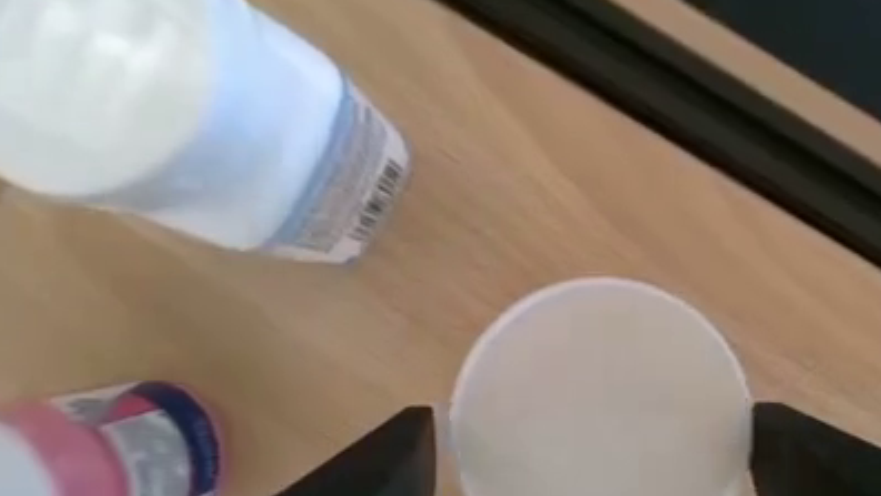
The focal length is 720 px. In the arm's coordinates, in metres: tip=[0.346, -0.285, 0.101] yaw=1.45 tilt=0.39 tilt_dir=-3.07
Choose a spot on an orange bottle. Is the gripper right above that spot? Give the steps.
Orange bottle: pixel (599, 428)
Where the gripper would land: (598, 440)
Gap right in the image ≈ 0.001 m
Gap up in the image ≈ 0.003 m
Image right, in the arm's axes = (cos(yaw), sin(yaw)) = (cos(1.45), sin(1.45)) = (0.121, 0.993)
Image up, in the arm's axes = (-sin(yaw), cos(yaw)) = (-0.993, 0.121)
Move = gap right × image right + gap up × image up = 0.001 × (0.121, 0.993) + 0.003 × (-0.993, 0.121) = (-0.003, 0.001) m
Goal = tip + move = (0.346, -0.285) + (-0.003, 0.001) = (0.343, -0.284) m
Length of the move = √((-0.003)² + 0.001²) = 0.003 m
Lined up (within 0.02 m)? 0.003 < 0.02, so yes
